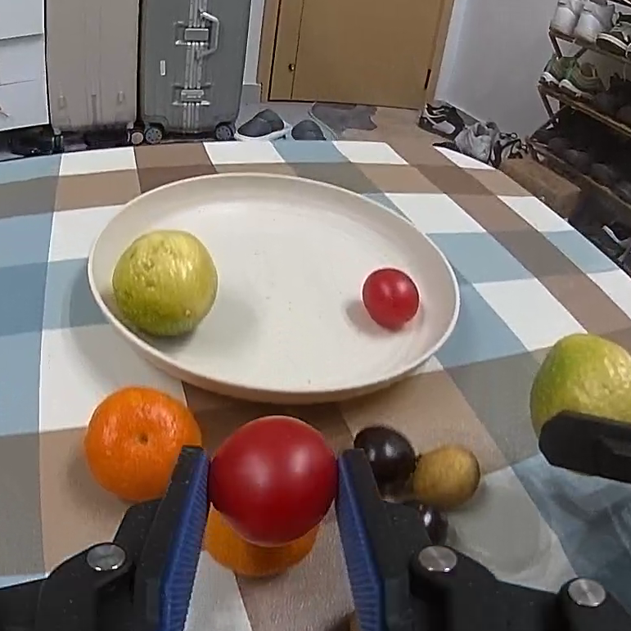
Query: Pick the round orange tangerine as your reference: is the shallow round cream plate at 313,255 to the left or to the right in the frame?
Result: right
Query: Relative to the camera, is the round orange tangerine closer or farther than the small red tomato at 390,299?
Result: closer
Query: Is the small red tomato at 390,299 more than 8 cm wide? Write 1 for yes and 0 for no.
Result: 0
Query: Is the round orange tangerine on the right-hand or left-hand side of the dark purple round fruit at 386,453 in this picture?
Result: left
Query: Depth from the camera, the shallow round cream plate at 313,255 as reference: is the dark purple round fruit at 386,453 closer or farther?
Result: closer
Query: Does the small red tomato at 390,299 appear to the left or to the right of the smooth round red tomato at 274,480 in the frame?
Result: right
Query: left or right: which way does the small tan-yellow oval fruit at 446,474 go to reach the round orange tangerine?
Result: left
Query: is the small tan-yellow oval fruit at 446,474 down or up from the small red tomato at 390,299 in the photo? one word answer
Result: down
